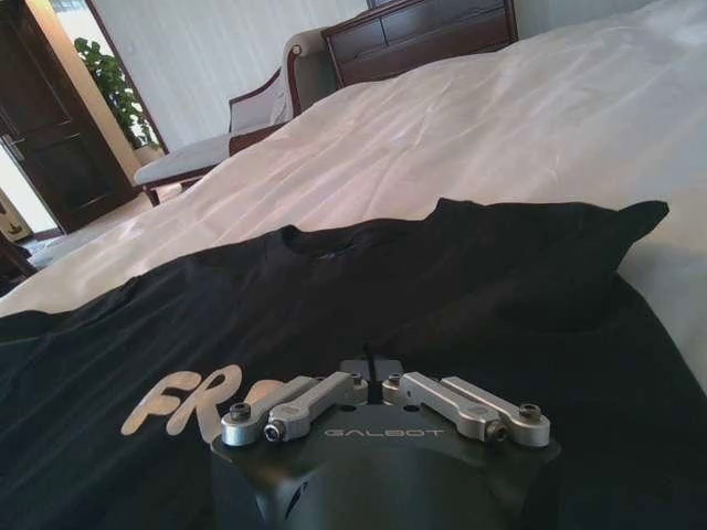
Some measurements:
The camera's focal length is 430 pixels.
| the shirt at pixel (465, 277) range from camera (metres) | 0.29 |
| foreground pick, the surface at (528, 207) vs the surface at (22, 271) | surface at (528, 207) |
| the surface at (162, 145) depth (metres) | 4.30 |
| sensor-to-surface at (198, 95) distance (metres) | 3.88 |
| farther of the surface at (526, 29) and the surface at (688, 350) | surface at (526, 29) |
